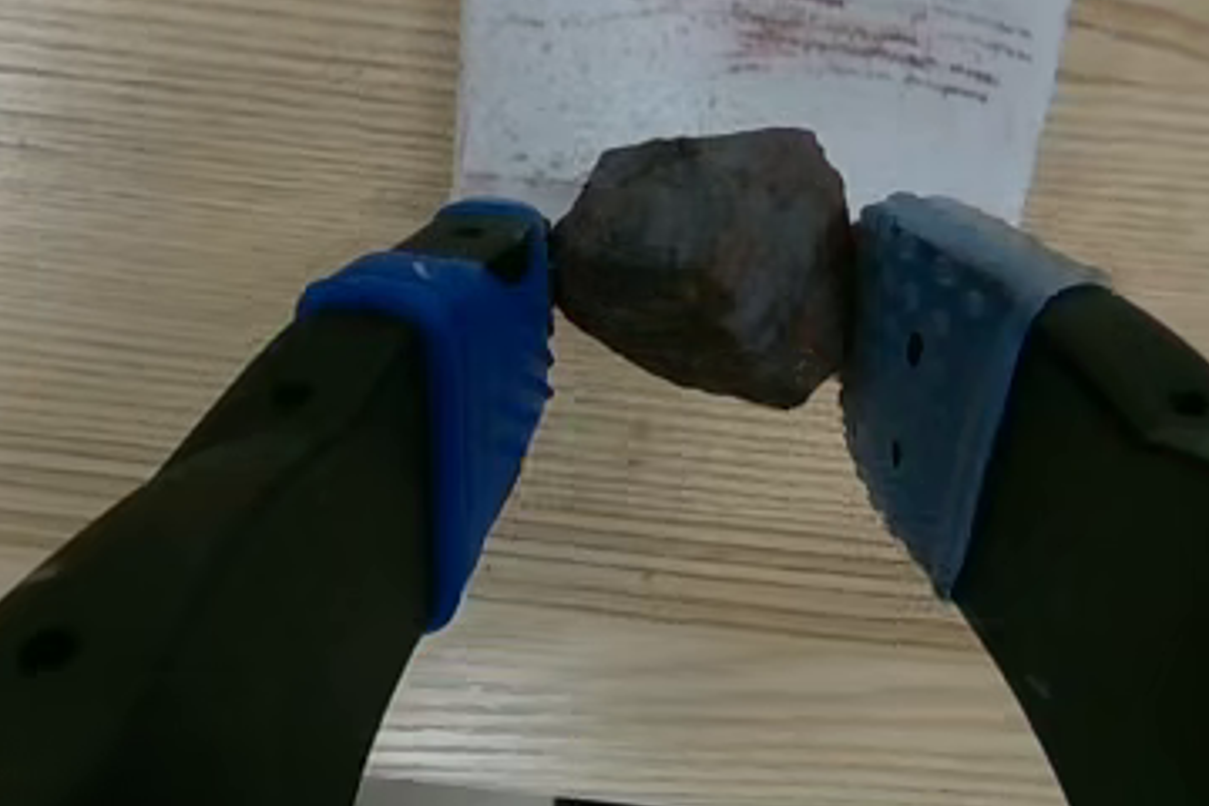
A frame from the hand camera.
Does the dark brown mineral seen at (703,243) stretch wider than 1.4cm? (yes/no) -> Yes
